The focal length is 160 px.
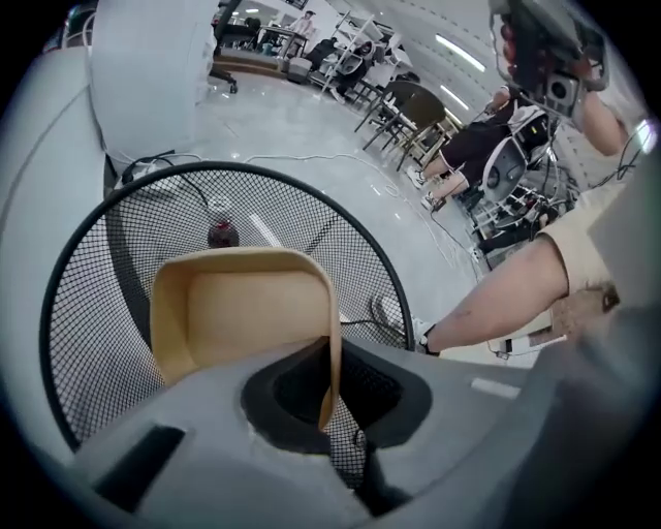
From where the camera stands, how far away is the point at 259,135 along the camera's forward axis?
0.576 meters

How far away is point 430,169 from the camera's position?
4.469 feet

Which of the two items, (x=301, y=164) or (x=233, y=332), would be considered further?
(x=301, y=164)

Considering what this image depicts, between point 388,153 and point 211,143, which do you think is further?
point 388,153

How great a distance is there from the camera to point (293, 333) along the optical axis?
0.122 metres

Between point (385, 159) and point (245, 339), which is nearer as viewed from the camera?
point (245, 339)

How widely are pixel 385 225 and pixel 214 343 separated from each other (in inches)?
29.92

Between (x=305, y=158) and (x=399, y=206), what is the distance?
25.23 inches

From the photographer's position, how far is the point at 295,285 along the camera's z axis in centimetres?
12.6

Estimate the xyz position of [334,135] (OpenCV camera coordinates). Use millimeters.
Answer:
(25, -999, 1003)

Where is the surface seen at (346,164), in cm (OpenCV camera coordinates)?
(9.4, -60.0, 83.8)

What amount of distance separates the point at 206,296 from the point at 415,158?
3.694 m

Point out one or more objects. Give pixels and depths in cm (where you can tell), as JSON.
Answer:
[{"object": "container", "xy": [232, 311], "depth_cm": 12.8}, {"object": "mesh bin", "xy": [98, 311]}]

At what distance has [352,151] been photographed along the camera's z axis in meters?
1.007

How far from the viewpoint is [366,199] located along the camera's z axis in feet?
2.440

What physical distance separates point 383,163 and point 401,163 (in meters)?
0.249

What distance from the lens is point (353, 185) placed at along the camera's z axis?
753 millimetres

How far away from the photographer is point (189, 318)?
0.127 meters
